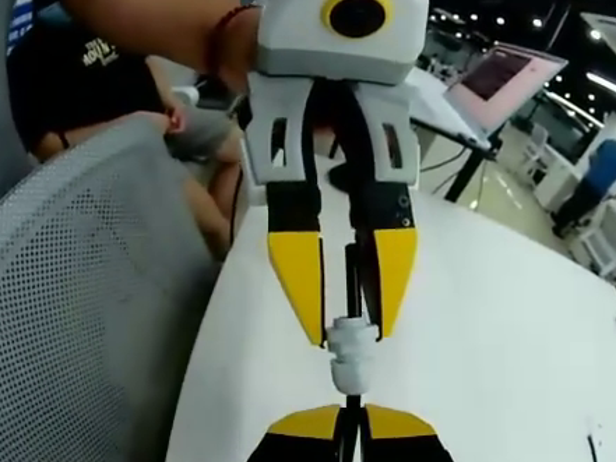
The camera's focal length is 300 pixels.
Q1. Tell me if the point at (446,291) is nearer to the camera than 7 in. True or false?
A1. false

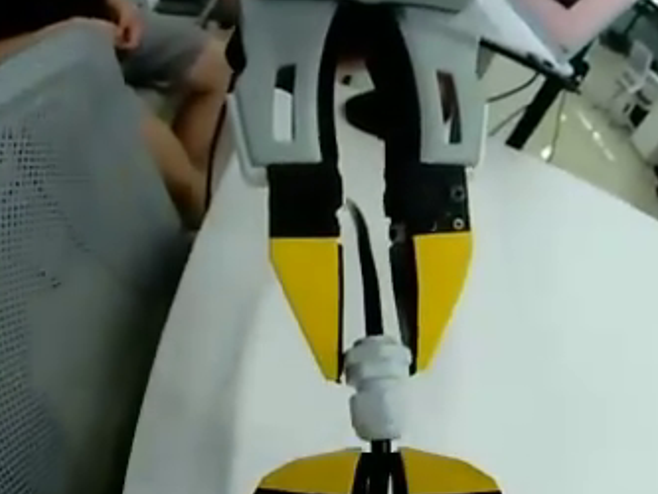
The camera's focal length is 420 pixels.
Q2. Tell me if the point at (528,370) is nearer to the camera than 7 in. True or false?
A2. false

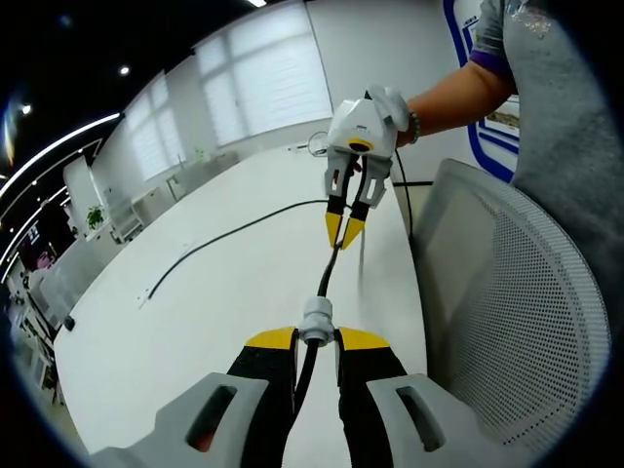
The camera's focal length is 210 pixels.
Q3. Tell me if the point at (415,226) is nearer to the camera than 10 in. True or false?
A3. false

